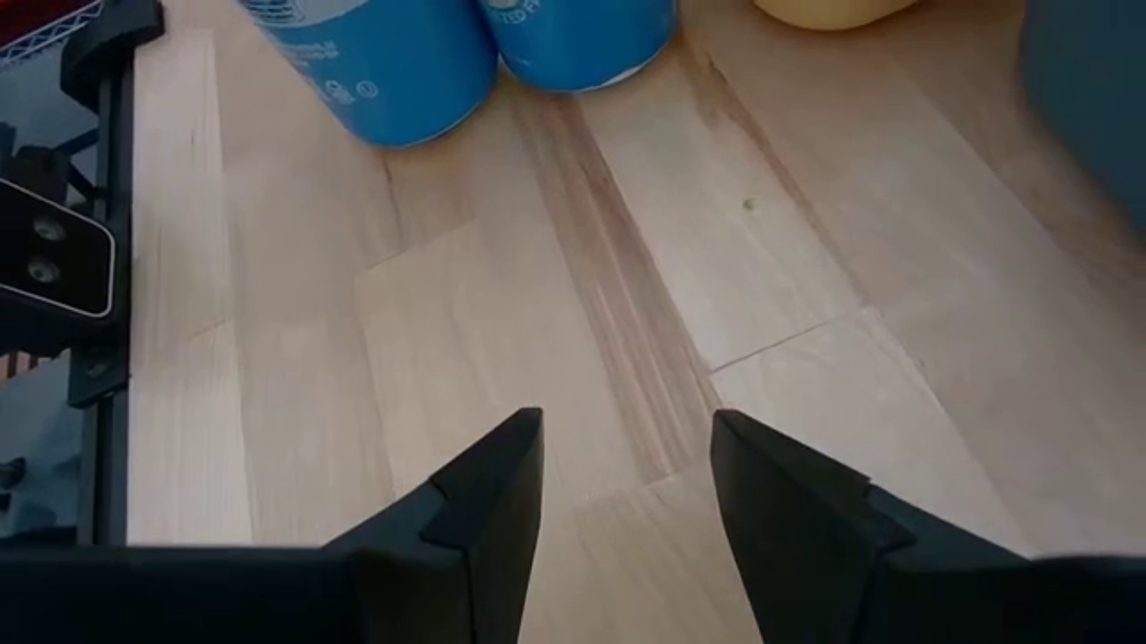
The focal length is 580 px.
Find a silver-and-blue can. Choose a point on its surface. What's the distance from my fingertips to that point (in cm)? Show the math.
Where the fingertips would meet: pixel (629, 425), depth ≈ 10.9 cm
Silver-and-blue can: pixel (575, 43), depth ≈ 17.7 cm
Forward = object depth − fingertip depth = 17.7 − 10.9 = 6.8 cm
Right of the fingertips ≈ -1.0 cm
Down from the fingertips ≈ -10.5 cm
Straight-line distance = √(forward² + right² + down²) = √(6.8² + (-1.0)² + (-10.5)²) = 12.5 cm
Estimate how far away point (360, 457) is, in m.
0.170
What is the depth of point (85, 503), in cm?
18.9
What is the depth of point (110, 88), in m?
0.276
